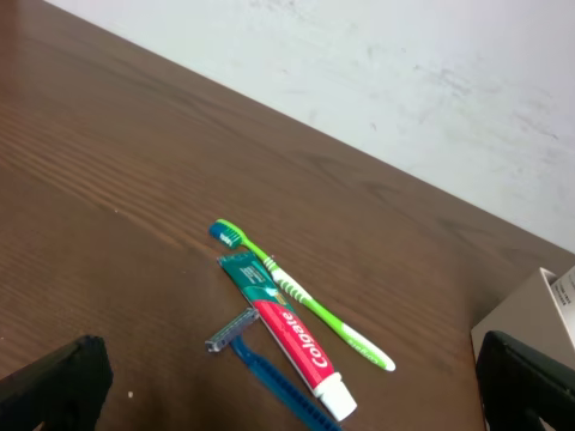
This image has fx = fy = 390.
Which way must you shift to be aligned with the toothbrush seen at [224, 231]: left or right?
Should be left.
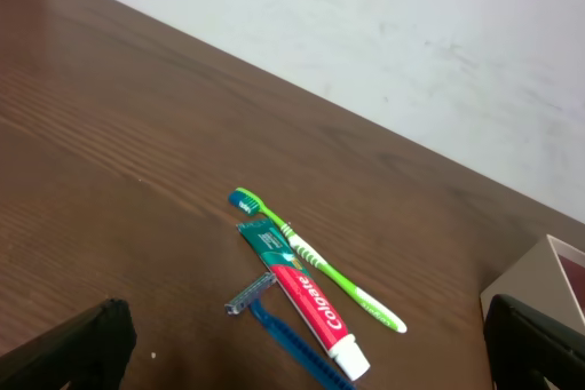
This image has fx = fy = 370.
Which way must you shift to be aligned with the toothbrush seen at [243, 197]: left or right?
Should be left.
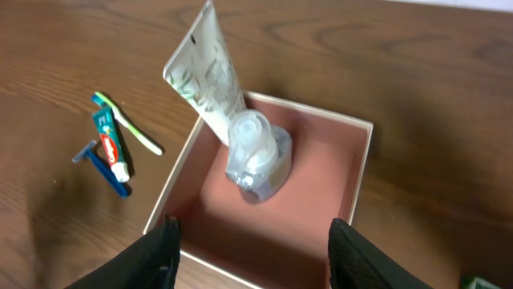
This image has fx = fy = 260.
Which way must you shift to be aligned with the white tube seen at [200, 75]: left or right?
Should be left.
